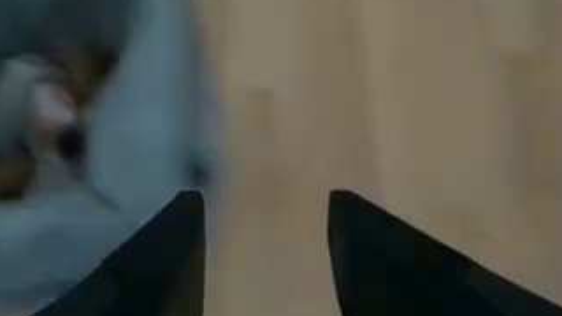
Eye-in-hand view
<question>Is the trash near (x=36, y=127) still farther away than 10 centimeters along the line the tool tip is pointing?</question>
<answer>yes</answer>
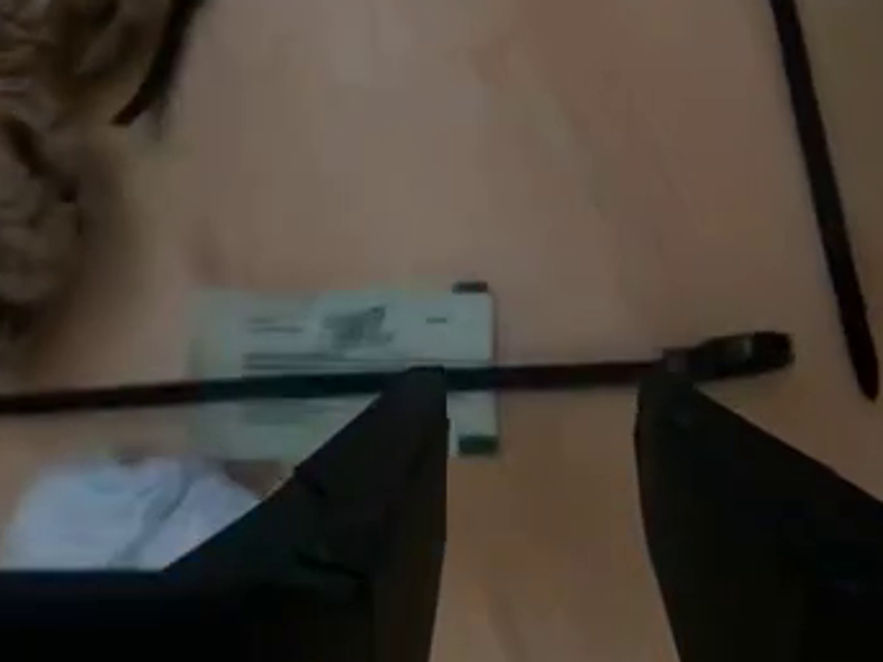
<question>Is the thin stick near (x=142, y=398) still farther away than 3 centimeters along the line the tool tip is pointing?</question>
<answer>yes</answer>
